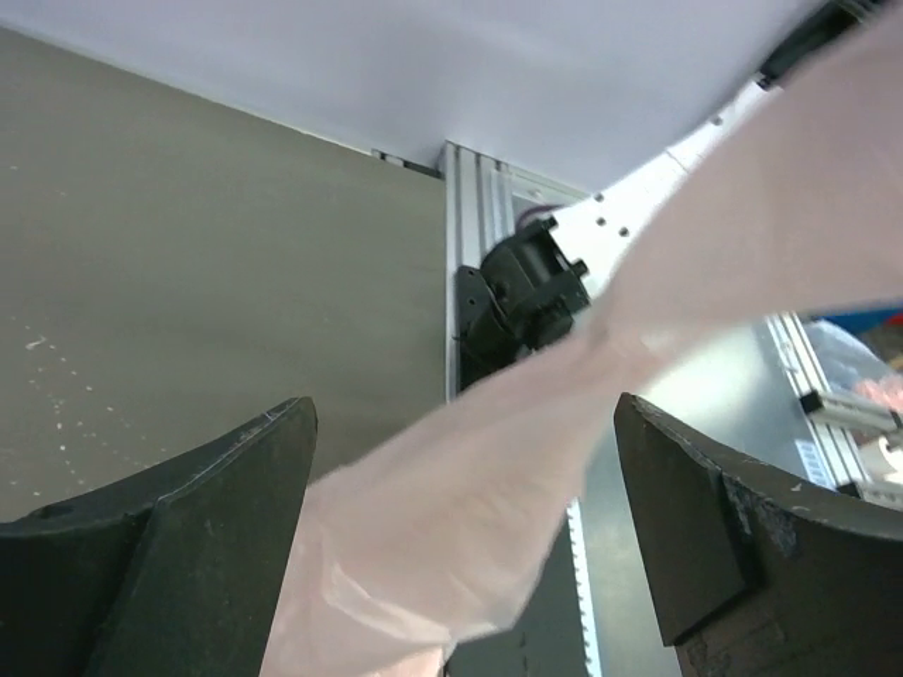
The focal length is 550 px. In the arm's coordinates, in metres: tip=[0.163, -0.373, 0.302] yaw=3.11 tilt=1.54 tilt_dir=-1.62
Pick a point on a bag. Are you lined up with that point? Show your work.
Bag: at (518, 437)
Spot straight below the gripper: (297, 615)
Offset right in the picture ~ 0.036 m
Offset up in the picture ~ 0.016 m
Picture right, in the arm's axes = (cos(yaw), sin(yaw)) = (cos(3.11), sin(3.11)) = (-1.000, 0.032)
Picture up, in the arm's axes = (-sin(yaw), cos(yaw)) = (-0.032, -1.000)
Move = offset right * picture right + offset up * picture up = 0.036 * (-1.000, 0.032) + 0.016 * (-0.032, -1.000) = (-0.037, -0.015) m
Goal = tip + move = (0.163, -0.373) + (-0.037, -0.015) = (0.126, -0.388) m
Length of the move = sqrt((-0.037)**2 + (-0.015)**2) = 0.040 m
Lined up (within 0.02 m)? 0.040 >= 0.02, so no
